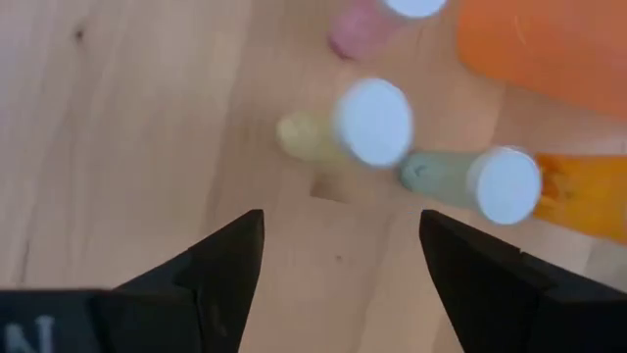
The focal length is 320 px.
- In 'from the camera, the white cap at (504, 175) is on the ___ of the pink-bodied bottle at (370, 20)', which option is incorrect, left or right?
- Left
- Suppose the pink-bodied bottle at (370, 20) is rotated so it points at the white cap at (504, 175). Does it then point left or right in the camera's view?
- Right
